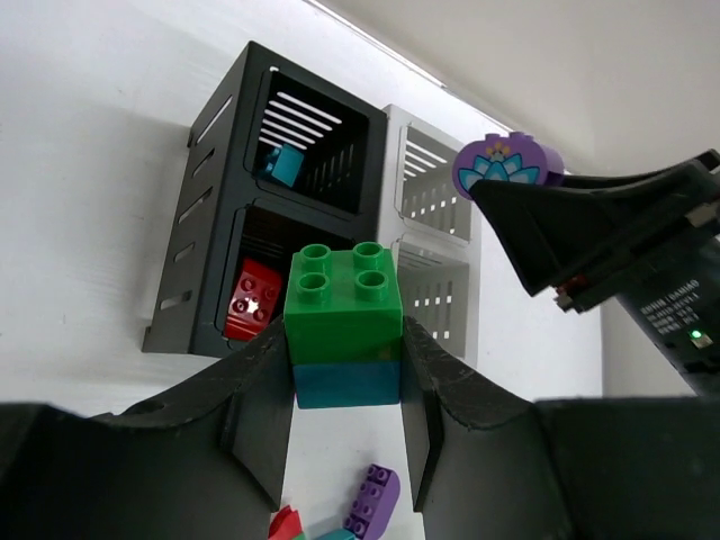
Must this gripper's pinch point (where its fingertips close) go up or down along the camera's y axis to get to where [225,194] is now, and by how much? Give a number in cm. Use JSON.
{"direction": "up", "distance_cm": 6.1}

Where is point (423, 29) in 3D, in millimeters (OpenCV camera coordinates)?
(71, -288, 511)

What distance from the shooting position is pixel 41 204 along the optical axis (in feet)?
0.982

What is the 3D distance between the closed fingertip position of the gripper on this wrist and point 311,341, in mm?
31

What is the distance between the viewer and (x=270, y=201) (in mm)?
255

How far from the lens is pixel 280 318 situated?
13.7 centimetres

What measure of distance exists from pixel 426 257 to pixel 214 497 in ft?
0.953

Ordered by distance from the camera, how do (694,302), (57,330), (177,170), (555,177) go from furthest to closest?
(177,170) → (57,330) → (555,177) → (694,302)

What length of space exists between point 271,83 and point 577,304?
22.9 centimetres

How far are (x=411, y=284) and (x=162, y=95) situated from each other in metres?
0.263

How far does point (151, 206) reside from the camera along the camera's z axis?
13.42 inches

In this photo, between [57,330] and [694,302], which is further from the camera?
[57,330]

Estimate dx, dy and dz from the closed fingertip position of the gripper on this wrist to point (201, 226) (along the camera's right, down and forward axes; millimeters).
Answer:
(-87, -45, 104)

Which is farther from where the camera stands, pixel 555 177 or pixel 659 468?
pixel 555 177

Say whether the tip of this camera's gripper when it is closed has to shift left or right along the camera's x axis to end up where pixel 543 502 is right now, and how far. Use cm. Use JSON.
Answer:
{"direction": "right", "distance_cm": 2.1}

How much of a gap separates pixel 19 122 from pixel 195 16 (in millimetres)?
173

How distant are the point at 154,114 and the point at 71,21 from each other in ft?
0.270

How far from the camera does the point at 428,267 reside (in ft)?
1.228

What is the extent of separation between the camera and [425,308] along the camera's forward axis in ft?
1.244

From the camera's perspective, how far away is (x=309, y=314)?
0.377 ft

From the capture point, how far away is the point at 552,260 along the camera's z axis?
0.248m

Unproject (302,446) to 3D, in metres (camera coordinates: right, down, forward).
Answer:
(-0.054, 0.150, 0.387)

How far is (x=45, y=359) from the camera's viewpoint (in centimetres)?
28.9

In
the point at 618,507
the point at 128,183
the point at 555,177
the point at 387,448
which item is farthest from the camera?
the point at 387,448

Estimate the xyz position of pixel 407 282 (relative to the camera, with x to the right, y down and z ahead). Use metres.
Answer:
(0.041, 0.006, 0.403)

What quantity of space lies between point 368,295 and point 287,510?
12.56 inches

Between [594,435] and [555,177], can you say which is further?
[555,177]
